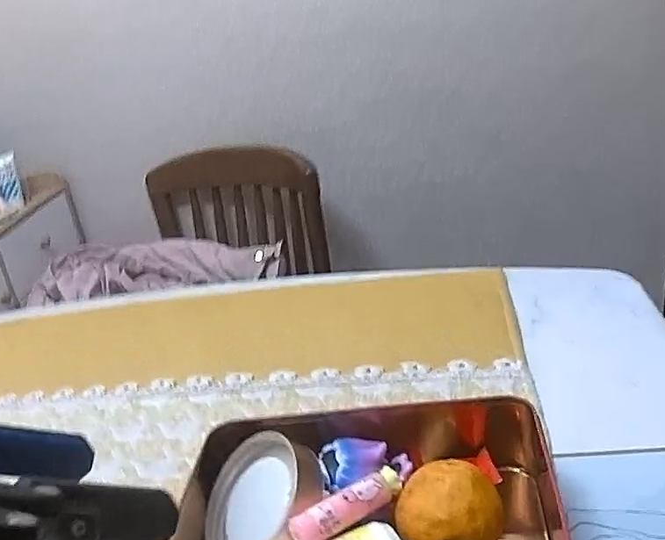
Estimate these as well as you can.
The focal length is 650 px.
How much distance separates the camera from the surface at (415, 313) (feet)? Reply in plain English. 1.9 feet.
What's the distance from my viewpoint to the surface at (586, 239) (feet)? Reply in plain English. Somewhere near 4.3 feet.
Measure the surface at (586, 239) to the surface at (175, 50), straight line. Measure in feet. Reply in plain English. Around 3.0 feet.
